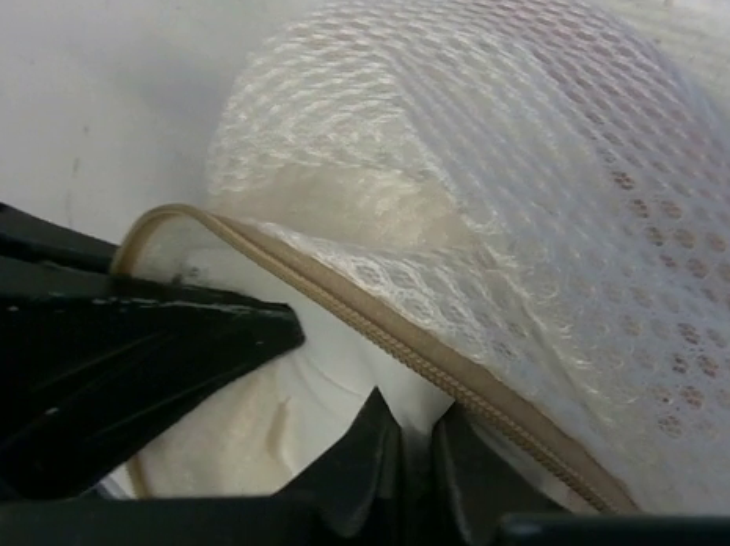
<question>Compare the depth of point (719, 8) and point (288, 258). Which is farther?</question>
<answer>point (719, 8)</answer>
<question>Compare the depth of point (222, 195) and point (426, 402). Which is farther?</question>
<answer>point (222, 195)</answer>
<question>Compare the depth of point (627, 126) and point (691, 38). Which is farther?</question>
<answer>point (691, 38)</answer>
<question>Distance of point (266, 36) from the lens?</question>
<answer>roughly 231 mm</answer>
